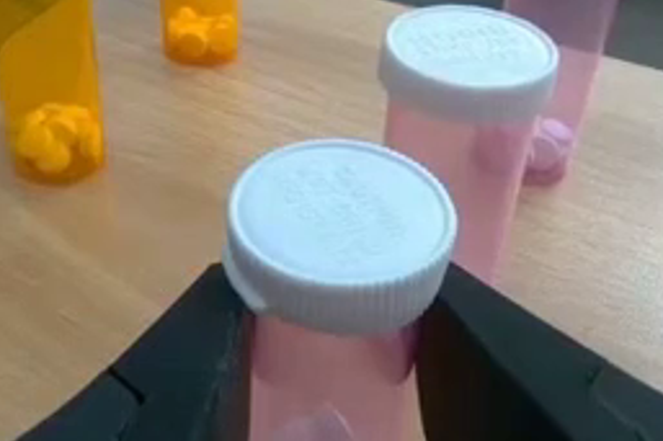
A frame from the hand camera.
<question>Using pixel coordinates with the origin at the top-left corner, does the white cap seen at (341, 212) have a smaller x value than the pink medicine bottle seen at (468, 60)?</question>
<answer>yes</answer>
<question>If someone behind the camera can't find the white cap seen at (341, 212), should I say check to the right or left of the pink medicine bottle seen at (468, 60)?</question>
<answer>left</answer>
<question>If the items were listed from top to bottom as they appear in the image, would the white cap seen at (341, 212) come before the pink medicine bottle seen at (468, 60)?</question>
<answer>no</answer>
